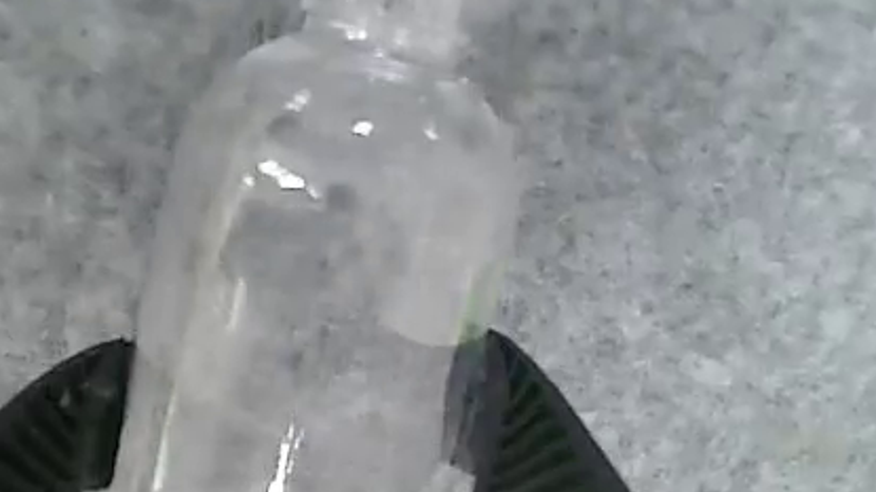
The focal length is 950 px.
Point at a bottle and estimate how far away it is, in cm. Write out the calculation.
Position in the image: (338, 214)
Edges: (146, 291), (463, 362)
Span in pixels = √((463 − 146)² + (362 − 291)²) = 325 px
Actual span ≈ 4.5 cm
Distance = focal length × actual span ÷ span in pixels = 950 × 4.5 ÷ 325 = 13.2 cm
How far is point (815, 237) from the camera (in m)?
0.151
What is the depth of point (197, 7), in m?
0.122
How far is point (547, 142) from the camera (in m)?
0.138
